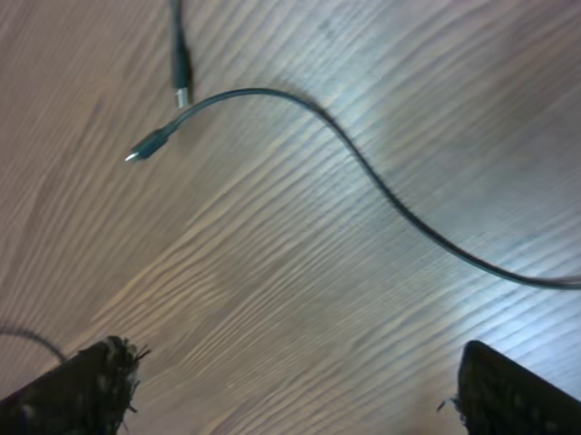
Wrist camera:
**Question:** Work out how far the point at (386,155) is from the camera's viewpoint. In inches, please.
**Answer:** 10.4 in

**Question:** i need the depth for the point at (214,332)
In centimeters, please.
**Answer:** 36.8 cm

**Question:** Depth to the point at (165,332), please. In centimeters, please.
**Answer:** 38.7 cm

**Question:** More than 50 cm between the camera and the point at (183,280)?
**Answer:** no

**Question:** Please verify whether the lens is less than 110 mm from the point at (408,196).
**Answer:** no

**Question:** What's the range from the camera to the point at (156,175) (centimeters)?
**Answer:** 32.5 cm

